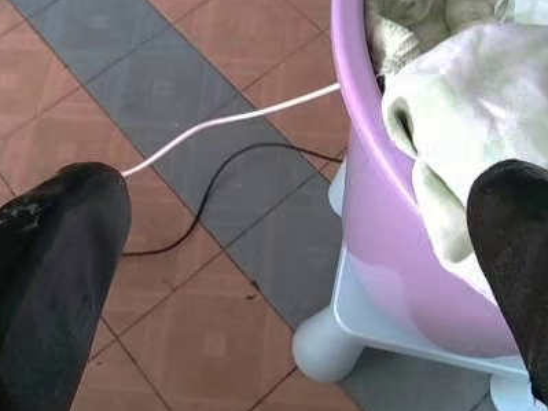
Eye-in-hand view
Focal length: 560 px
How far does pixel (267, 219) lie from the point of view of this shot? 86.4 cm
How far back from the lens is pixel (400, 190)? 21.5 cm
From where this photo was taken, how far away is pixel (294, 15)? 96.3 cm
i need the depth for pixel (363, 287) 52.2 cm
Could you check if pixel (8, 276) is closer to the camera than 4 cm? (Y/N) N
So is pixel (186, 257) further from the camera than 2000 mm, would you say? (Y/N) N
